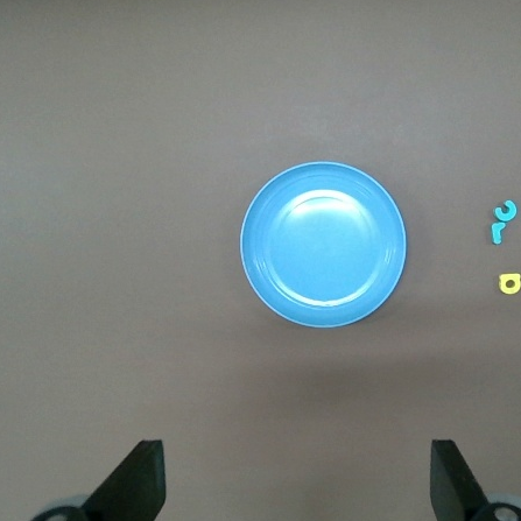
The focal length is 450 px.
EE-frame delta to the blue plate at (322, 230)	0 centimetres to the right, 9 centimetres up, 40 centimetres forward
